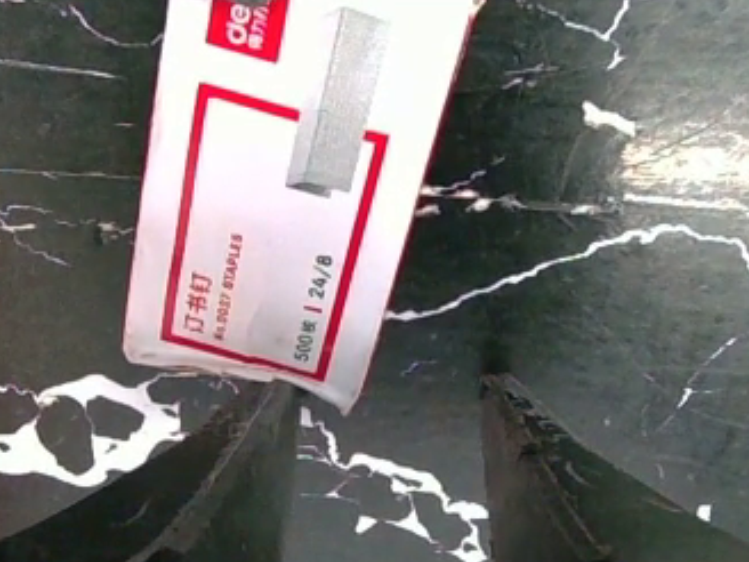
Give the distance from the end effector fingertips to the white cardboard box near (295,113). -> About 0.052m
